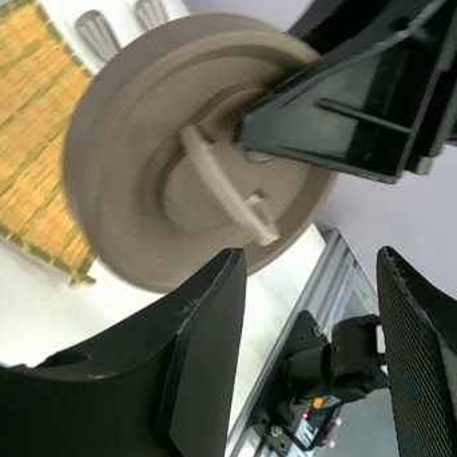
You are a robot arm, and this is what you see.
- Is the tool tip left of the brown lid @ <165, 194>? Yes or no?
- No
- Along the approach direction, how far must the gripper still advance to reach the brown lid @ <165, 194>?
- 1.6in
